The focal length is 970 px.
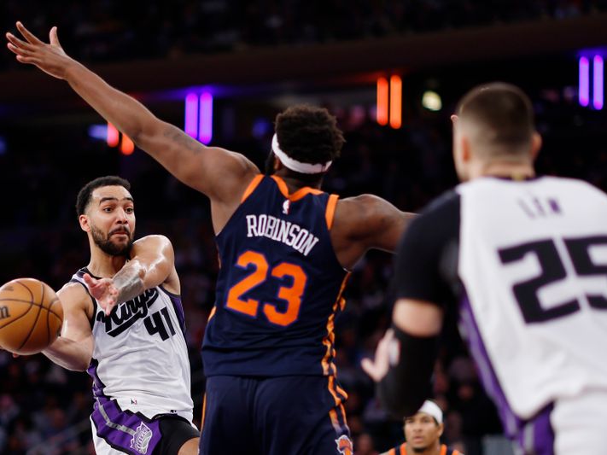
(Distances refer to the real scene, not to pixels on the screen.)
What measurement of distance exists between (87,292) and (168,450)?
119 cm

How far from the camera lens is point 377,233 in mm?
4681

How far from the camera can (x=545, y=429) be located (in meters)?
2.94

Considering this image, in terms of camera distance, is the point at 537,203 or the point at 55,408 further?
the point at 55,408

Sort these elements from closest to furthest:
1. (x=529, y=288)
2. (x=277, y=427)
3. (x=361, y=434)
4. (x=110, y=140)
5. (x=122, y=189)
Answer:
(x=529, y=288) < (x=277, y=427) < (x=122, y=189) < (x=361, y=434) < (x=110, y=140)

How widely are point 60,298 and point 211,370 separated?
2137 millimetres

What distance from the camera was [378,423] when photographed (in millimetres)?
12823

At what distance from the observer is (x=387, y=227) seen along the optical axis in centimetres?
468

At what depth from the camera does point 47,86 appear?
2375cm

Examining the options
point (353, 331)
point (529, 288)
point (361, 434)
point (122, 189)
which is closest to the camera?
point (529, 288)

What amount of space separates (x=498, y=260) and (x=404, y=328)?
39cm

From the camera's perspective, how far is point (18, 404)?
1633cm

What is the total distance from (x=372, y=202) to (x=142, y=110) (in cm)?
121

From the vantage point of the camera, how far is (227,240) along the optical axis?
4569 mm

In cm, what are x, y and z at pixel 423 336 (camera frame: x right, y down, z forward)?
(39, 35, 316)

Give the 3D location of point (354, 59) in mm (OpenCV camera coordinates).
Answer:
(1103, -3622, 20925)

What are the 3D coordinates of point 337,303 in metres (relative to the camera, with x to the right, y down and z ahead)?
(0.17, 0.37, 4.71)

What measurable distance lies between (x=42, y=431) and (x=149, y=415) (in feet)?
32.9

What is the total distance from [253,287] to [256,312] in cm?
12

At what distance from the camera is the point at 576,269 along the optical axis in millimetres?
2983

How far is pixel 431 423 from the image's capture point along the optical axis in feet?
27.4

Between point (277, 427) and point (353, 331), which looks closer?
point (277, 427)
